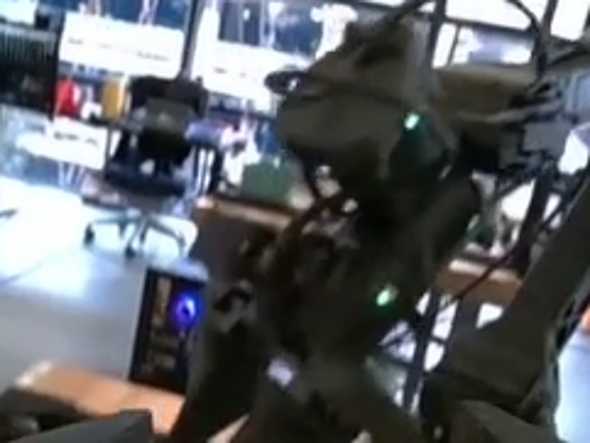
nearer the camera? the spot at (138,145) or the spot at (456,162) Looks like the spot at (456,162).
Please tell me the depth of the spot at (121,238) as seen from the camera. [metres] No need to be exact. It's 4.5 m away.
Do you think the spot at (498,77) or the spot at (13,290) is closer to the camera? That would be the spot at (498,77).
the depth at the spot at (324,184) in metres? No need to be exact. Somewhere near 0.4 m.
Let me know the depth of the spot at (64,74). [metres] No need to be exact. It's about 4.1 m away.
